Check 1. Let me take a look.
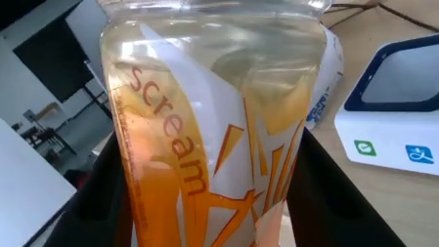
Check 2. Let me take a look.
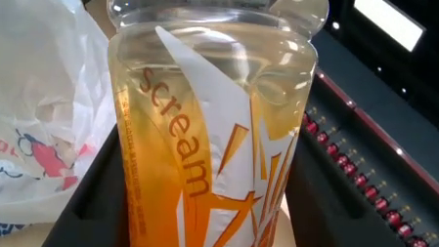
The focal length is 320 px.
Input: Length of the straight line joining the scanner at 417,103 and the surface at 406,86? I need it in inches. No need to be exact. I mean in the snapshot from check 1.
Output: about 1 inch
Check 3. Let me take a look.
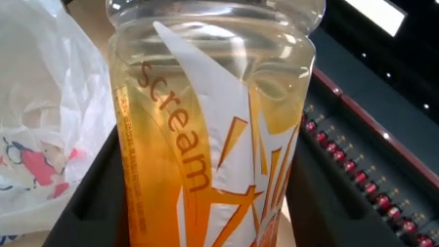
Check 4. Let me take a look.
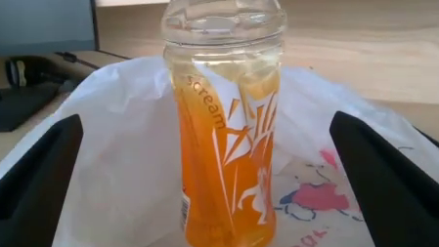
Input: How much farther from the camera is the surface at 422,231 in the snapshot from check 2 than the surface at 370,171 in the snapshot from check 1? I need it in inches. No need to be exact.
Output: 52 inches
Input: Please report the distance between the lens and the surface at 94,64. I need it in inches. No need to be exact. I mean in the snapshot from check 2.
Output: about 14 inches
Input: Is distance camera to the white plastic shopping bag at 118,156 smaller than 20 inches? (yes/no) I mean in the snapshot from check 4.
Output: yes
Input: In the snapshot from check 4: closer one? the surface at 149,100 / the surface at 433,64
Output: the surface at 149,100
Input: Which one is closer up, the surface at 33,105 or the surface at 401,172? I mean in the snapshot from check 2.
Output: the surface at 33,105
